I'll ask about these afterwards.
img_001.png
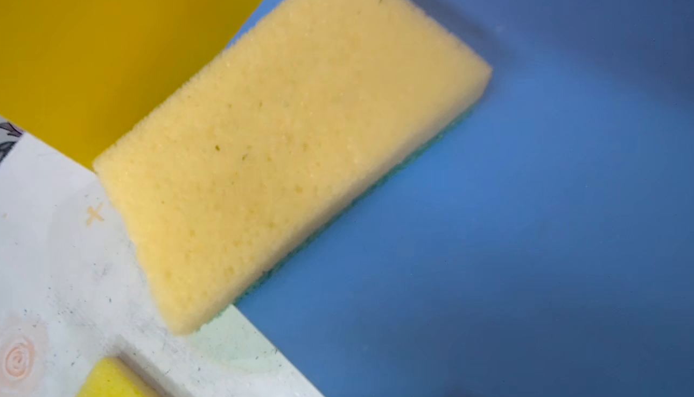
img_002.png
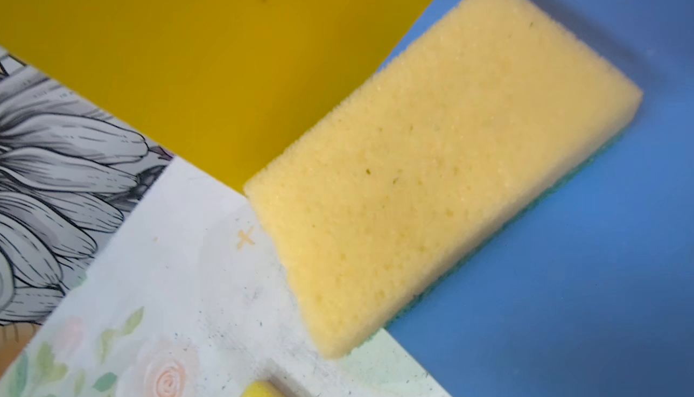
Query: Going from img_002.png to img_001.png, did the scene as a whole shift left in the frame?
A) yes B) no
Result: A) yes
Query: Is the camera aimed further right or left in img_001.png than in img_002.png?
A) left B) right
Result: B) right
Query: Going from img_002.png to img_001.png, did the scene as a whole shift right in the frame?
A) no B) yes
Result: A) no
